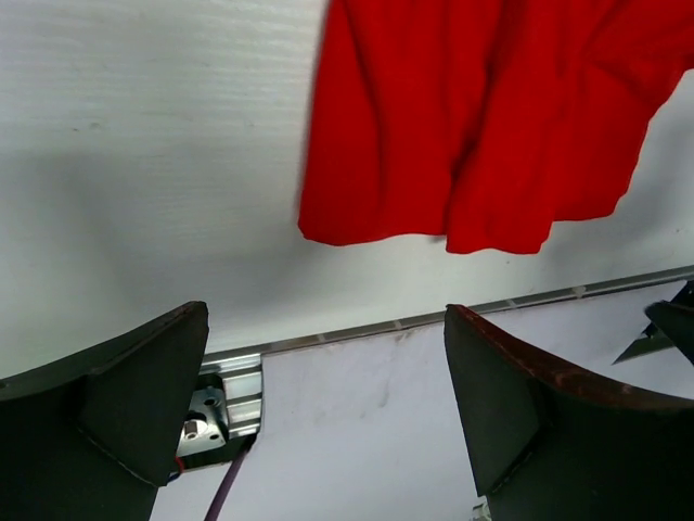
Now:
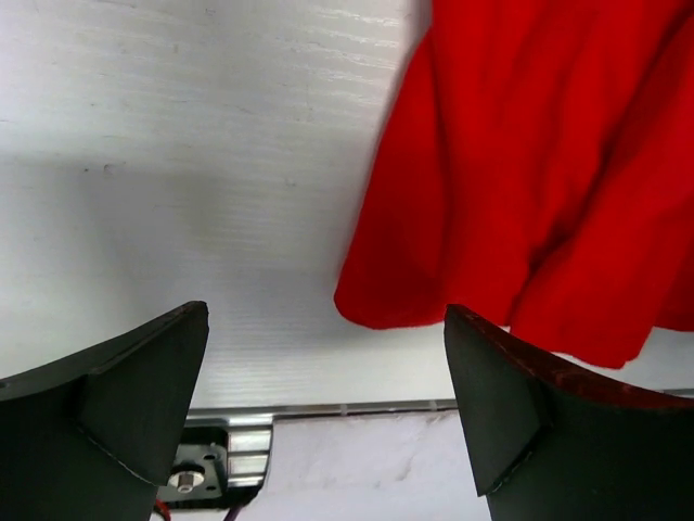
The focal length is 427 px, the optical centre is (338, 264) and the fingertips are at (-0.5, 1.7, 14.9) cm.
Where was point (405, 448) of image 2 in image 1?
[380, 372]
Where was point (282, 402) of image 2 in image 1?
[266, 339]
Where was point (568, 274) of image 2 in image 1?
[481, 176]
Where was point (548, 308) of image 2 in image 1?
[471, 210]
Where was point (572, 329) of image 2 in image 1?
[494, 227]
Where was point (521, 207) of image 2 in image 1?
[434, 124]
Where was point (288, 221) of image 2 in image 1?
[251, 160]
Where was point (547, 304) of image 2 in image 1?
[470, 206]
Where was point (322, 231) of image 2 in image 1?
[280, 165]
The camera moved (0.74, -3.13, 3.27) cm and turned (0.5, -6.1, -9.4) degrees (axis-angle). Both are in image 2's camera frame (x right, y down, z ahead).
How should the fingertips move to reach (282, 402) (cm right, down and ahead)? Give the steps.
In image 1: (266, 339)
Lens distortion: small
Without the rotation = (266, 339) rotated by (-0.5, 6.1, 9.4) degrees = (300, 333)
Disparity in y = 333 - 402 = -69 px
Pixels from centre = 333 - 264 = 69 px
Depth = (focal length × move down - pixels from centre × move ahead) / disparity = (427 × (-3.13) - 69 × 3.27) / (-69) = (-1336.51 - 225.63) / (-69) = -1562.14 / (-69) = 22.6 cm
Right of the camera = (x - centre x) × depth / focal length = (282 - 338) × 22.6 / 427 = -3.0 cm
Down from the camera = (y - centre y) × depth / focal length = (402 - 264) × 22.6 / 427 = 7.3 cm
From the fingertips = (right, down, depth) - fingertips = (-3.0, 7.3, 22.6) - (-0.5, 1.7, 14.9) = (-2.5, 5.6, 7.7) cm
Between the fingers? no
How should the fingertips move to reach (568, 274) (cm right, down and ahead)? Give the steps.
In image 1: (481, 176)
Lens distortion: small
Without the rotation = (481, 176) rotated by (-0.5, 6.1, 9.4) degrees = (546, 205)
Disparity in y = 205 - 274 = -69 px
Pixels from centre = 205 - 264 = -59 px
Depth = (focal length × move down - pixels from centre × move ahead) / disparity = (427 × (-3.13) - (-59) × 3.27) / (-69) = (-1336.51 - (-192.93)) / (-69) = -1143.58 / (-69) = 16.6 cm
Right of the camera = (x - centre x) × depth / focal length = (568 - 338) × 16.6 / 427 = 8.9 cm
Down from the camera = (y - centre y) × depth / focal length = (274 - 264) × 16.6 / 427 = 0.4 cm
From the fingertips = (right, down, depth) - fingertips = (8.9, 0.4, 16.6) - (-0.5, 1.7, 14.9) = (9.4, -1.3, 1.7) cm
Between the fingers? no
